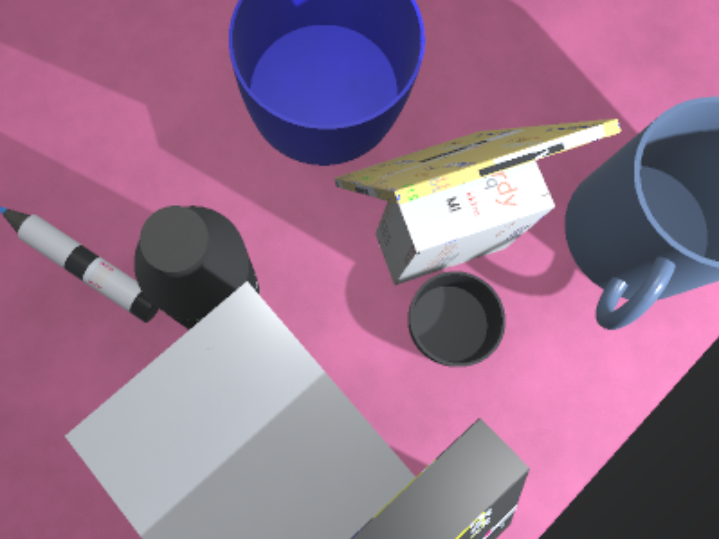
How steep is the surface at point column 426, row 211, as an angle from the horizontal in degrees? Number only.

0

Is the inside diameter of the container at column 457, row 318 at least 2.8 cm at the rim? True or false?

True

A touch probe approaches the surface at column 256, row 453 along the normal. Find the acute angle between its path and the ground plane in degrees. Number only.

90

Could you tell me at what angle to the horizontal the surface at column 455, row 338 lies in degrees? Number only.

0

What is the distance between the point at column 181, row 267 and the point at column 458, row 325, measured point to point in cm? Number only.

21.7

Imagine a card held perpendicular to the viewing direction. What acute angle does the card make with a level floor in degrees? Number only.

11

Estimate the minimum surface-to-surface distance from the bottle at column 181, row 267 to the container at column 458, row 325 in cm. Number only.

9.2

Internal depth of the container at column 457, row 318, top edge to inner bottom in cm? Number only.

2.8

